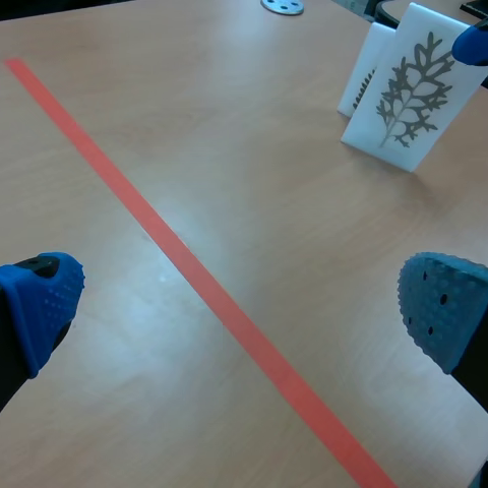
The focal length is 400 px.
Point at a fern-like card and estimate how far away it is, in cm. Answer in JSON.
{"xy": [407, 102], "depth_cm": 39.7}
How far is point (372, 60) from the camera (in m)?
0.439
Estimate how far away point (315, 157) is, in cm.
41.9
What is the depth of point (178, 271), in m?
0.317
